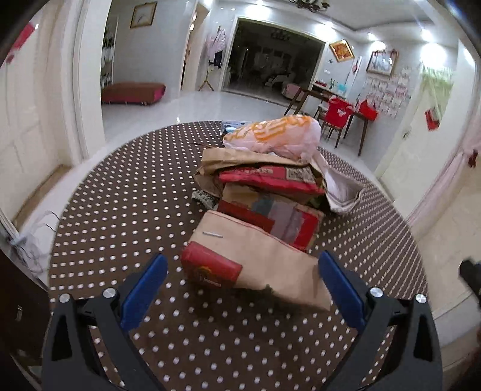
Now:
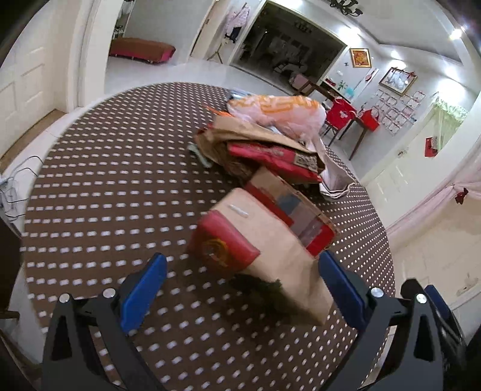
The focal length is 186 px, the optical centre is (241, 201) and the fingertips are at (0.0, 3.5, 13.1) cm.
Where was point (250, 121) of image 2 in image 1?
[247, 151]
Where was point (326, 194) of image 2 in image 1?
[339, 209]
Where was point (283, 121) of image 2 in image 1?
[280, 146]
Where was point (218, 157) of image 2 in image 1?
[218, 191]
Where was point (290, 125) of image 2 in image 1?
[288, 147]
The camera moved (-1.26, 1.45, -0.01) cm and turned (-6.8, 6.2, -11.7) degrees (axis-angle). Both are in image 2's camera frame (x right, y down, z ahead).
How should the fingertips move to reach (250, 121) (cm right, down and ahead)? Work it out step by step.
In image 1: (247, 151)
Lens distortion: small
With the camera's turn undone = (247, 151) rotated by (6.8, -6.2, 11.7) degrees = (240, 127)
Parallax in x = 240 - 250 = -10 px
Pixels from centre = 240 - 241 = -1 px
Depth = (focal length * move right - pixels from centre * move ahead) / parallax = (186 * (-1.26) - (-1) * (-0.01)) / (-10) = (-234.36 - 0.01) / (-10) = -234.37 / (-10) = 23.4 cm
Right of the camera ≈ 1.2 cm
Down from the camera ≈ -10.8 cm
From the fingertips = (right, down, depth) - fingertips = (1.2, -10.8, 23.4) - (0.0, 3.5, 13.1) = (1.2, -14.3, 10.3) cm
If I closed now, would that point be between the fingertips? no
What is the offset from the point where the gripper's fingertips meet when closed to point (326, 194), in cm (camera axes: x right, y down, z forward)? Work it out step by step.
In image 1: (339, 209)
Lens distortion: too large to triangulate
Depth by eye ≈ 20.5 cm
Right of the camera ≈ 10.1 cm
Down from the camera ≈ -0.8 cm
From the fingertips = (right, down, depth) - fingertips = (10.1, -0.8, 20.5) - (0.0, 3.5, 13.1) = (10.1, -4.3, 7.4) cm
If I closed now, would that point be between the fingertips? no
